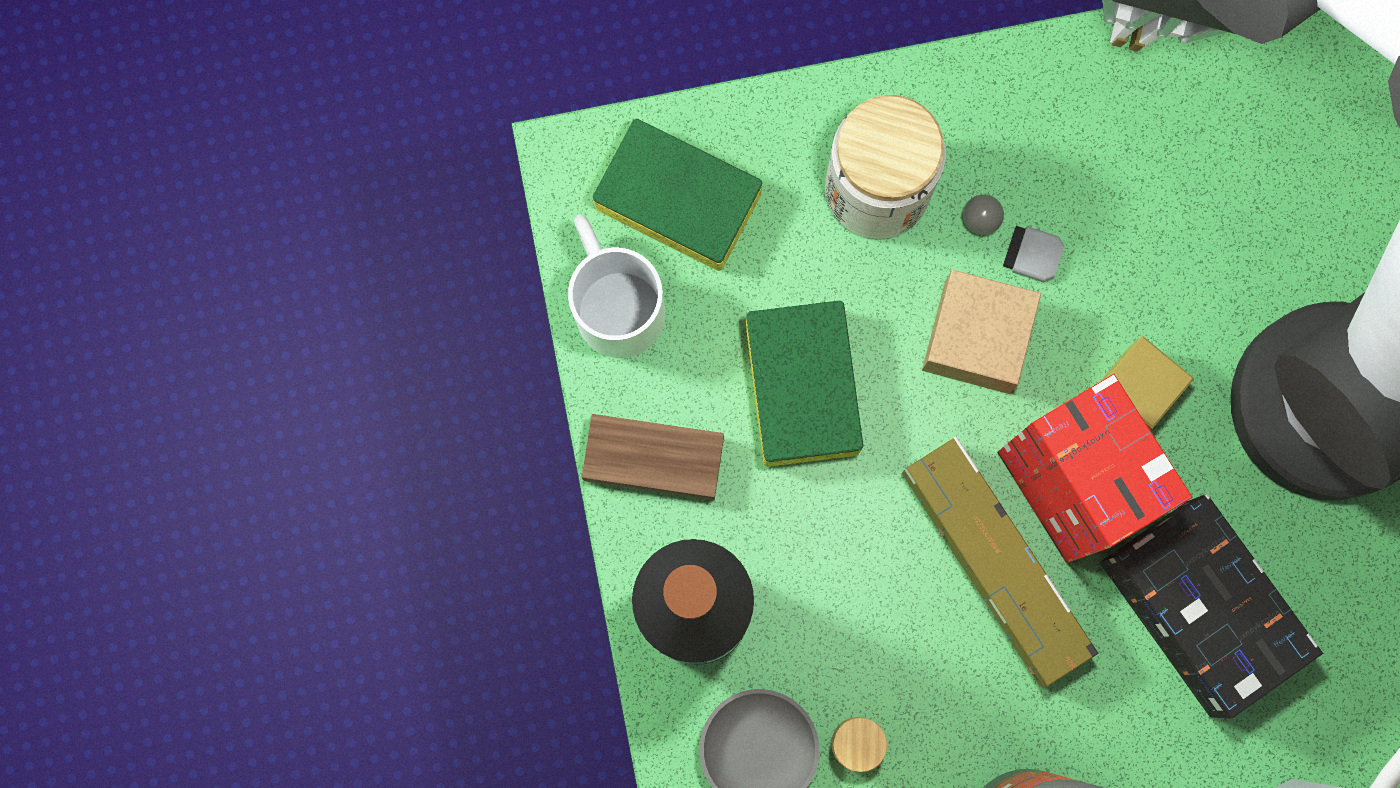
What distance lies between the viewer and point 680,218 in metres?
1.41

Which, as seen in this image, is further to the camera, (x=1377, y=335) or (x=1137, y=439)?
(x=1137, y=439)

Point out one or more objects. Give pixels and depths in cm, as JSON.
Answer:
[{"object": "sponge", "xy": [804, 383], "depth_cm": 138.1}, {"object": "box", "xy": [1211, 608], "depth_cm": 133.0}]

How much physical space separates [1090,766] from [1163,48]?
20.90 inches

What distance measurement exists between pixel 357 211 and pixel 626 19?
0.40 meters

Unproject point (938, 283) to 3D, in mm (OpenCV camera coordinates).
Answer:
(175, -81, 1429)

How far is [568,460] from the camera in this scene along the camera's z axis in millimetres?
2262

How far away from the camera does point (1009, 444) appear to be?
1.35 meters

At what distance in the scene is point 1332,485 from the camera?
1.37 m

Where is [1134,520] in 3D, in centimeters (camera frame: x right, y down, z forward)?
(27.6, 8.0, 123.9)

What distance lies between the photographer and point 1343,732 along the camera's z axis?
137.9 centimetres

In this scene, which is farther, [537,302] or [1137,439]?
[537,302]

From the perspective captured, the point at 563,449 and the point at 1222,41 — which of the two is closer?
the point at 1222,41

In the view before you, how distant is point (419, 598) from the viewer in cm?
224.0

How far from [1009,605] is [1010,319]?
201mm

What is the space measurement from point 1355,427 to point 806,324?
38.0 cm

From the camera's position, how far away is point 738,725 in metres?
1.38

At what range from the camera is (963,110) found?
57.03 inches
